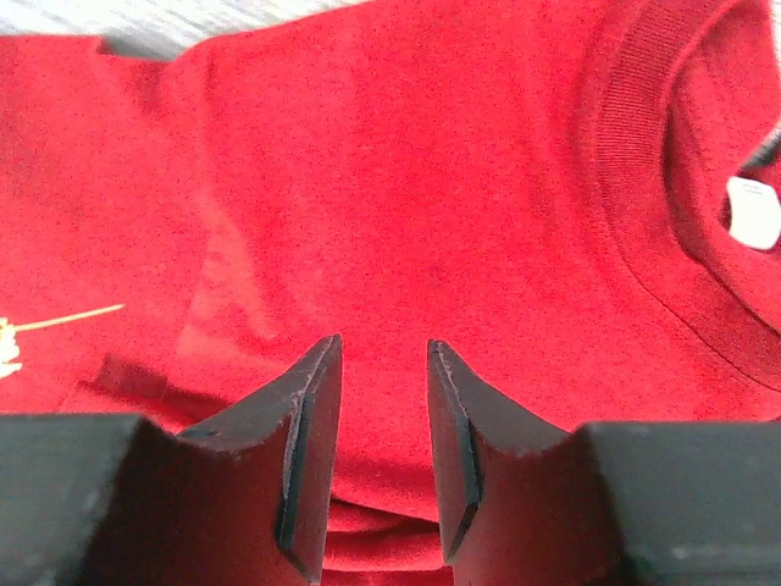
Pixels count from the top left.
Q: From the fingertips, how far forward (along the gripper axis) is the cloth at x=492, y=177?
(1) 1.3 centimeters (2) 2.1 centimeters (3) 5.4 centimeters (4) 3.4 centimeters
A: (3)
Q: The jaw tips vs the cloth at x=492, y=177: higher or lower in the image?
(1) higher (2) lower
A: (2)
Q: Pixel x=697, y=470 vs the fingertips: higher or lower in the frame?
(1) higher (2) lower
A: (2)
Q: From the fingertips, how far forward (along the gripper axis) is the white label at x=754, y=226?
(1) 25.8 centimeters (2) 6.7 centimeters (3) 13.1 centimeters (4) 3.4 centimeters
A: (4)
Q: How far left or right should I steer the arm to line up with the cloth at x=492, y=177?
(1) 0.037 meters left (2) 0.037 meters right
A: (2)
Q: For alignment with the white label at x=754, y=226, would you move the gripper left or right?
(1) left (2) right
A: (2)
